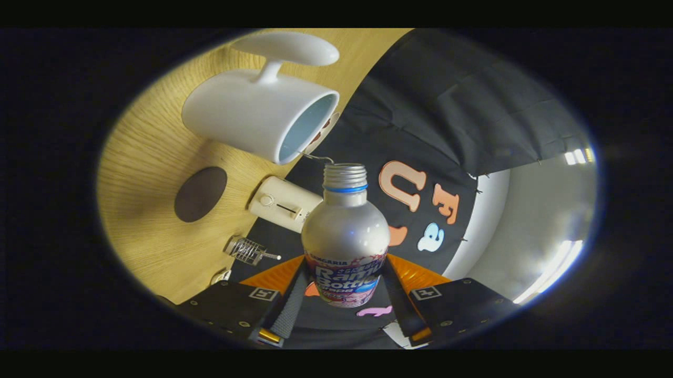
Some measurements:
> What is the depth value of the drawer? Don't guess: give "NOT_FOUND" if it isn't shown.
NOT_FOUND
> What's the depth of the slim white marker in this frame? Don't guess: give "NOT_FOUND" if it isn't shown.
NOT_FOUND
> Need depth of the cream toaster from the camera. Don't guess: give "NOT_FOUND" if it isn't shown.
Roughly 394 mm
> Need to know the nearer one: the point at [297, 132] or the point at [302, 100].
The point at [302, 100]
> Say the depth of the point at [460, 280].
Roughly 73 mm
